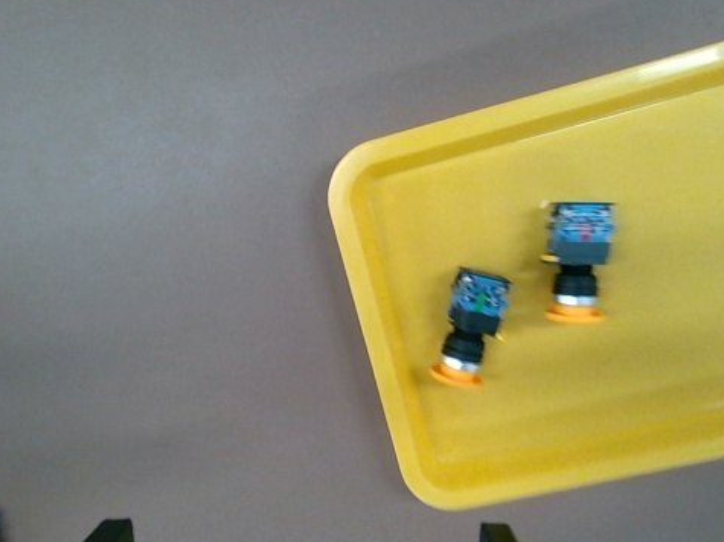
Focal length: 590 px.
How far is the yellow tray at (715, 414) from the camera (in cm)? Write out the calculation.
True size ≈ 26.8 cm
Opposite edges: (574, 85), (679, 465)
Apparent size = √((679 - 574)² + (465 - 85)²) = 394 px
Depth = focal length × true size / apparent size = 590 × 26.8 / 394 = 40.1 cm
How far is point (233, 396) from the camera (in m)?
0.446
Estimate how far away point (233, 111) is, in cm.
39.4
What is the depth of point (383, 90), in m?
0.384
